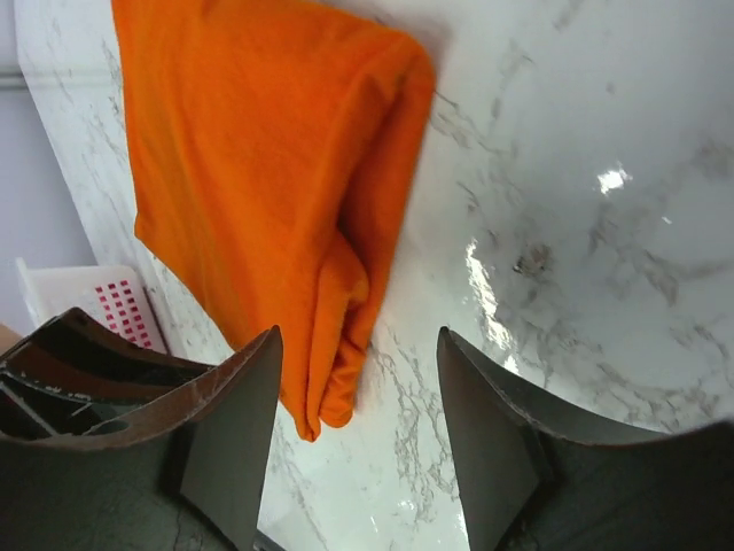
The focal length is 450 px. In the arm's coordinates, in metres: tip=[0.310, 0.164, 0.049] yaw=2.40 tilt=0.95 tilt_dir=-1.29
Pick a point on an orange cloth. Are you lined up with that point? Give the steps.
Orange cloth: at (276, 114)
Going straight down, the gripper lands at: (435, 304)
Error right in the image ≈ -0.052 m
Error up in the image ≈ 0.067 m
Image right, in the arm's axes = (cos(yaw), sin(yaw)) = (cos(2.40), sin(2.40)) = (-0.737, 0.675)
Image up, in the arm's axes = (-sin(yaw), cos(yaw)) = (-0.675, -0.737)
Move = error right × image right + error up × image up = -0.052 × (-0.737, 0.675) + 0.067 × (-0.675, -0.737) = (-0.007, -0.084) m
New position = tip + move = (0.310, 0.164) + (-0.007, -0.084) = (0.303, 0.080) m
Distance to move = √((-0.007)² + (-0.084)²) = 0.084 m
Lined up (within 0.02 m)? 0.084 ≥ 0.02, so no
